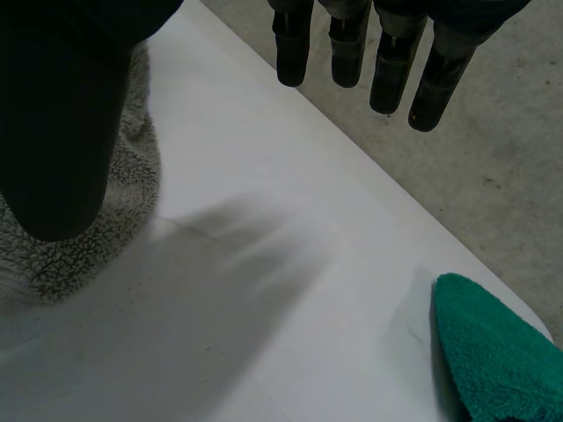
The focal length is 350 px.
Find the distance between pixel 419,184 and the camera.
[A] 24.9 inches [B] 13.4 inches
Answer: A
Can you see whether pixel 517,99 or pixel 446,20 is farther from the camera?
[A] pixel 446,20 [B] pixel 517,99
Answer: B
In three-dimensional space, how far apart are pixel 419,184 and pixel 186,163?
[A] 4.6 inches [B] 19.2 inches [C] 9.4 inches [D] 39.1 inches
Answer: B
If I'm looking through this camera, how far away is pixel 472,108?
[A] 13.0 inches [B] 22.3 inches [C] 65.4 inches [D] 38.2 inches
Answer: B
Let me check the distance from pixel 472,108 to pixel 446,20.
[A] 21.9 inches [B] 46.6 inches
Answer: A
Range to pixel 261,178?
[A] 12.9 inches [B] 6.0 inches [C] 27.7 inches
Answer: A
